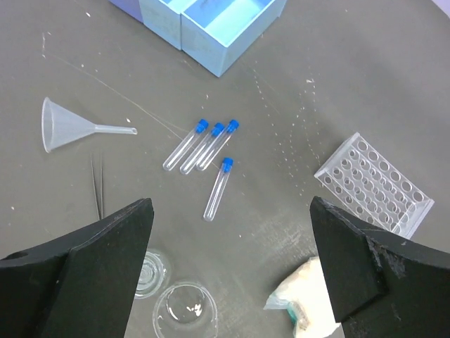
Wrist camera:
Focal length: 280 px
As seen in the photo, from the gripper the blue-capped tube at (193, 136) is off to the left.
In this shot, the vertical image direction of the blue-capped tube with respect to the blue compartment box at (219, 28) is down.
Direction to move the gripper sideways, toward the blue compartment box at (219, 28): left.
